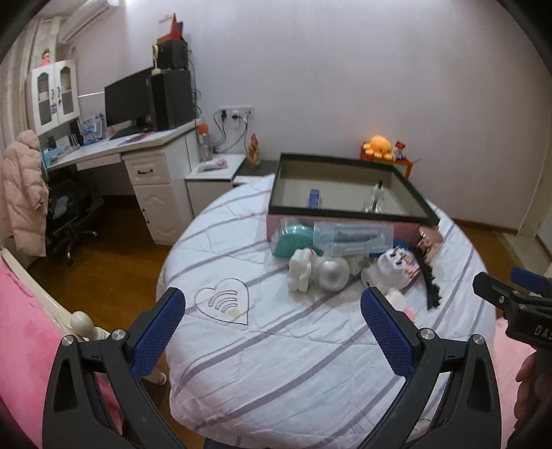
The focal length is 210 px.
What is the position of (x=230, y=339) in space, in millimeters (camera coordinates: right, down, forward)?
(-41, 114, 193)

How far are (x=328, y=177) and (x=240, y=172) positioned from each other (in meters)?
0.894

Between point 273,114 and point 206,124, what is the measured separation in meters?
0.445

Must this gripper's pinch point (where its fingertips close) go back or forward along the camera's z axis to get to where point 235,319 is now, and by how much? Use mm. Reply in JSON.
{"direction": "forward", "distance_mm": 82}

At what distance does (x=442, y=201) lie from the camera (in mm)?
1418

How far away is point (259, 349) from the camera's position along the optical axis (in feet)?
0.606

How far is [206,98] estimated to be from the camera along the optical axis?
1221 mm

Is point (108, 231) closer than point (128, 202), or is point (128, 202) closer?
point (108, 231)

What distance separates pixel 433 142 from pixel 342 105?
2.542ft

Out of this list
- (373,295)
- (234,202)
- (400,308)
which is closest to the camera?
(373,295)

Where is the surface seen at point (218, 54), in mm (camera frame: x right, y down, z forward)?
(-338, -1124, 1015)

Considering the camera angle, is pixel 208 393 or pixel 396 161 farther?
pixel 396 161

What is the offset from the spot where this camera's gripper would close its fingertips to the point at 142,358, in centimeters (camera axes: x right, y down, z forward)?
(-4.9, 1.6, -7.1)

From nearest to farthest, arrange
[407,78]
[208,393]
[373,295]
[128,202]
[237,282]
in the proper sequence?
[373,295], [208,393], [237,282], [407,78], [128,202]

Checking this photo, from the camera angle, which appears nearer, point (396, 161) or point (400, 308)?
point (400, 308)

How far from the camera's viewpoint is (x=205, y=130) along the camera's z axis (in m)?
1.250

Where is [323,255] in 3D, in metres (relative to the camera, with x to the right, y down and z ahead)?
(0.060, 0.032, 0.236)

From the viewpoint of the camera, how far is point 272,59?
1.025 metres

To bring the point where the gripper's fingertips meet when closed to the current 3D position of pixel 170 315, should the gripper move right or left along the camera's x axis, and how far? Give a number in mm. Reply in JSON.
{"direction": "left", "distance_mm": 49}

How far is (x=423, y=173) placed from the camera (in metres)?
1.322

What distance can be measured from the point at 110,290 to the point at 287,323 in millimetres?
1335

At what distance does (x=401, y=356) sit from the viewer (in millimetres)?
61

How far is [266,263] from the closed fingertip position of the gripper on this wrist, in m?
0.150

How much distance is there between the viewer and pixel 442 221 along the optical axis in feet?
1.148

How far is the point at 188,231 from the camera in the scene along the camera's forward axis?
1.105ft

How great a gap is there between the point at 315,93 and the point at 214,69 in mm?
684

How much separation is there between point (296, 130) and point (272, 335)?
135.2cm
